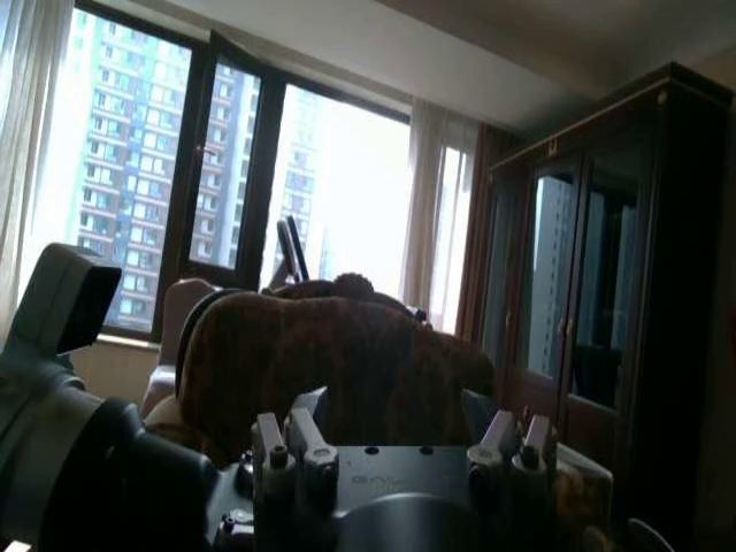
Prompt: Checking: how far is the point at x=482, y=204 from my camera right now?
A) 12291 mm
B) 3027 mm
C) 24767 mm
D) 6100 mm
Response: B

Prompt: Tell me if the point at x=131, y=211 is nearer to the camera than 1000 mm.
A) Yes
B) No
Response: B

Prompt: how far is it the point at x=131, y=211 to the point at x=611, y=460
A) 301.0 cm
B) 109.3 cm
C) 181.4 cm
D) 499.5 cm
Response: A

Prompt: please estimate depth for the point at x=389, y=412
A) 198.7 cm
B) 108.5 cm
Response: B

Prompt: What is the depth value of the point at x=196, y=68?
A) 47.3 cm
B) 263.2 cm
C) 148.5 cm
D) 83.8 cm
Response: B

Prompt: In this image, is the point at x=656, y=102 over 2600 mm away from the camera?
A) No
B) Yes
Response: A

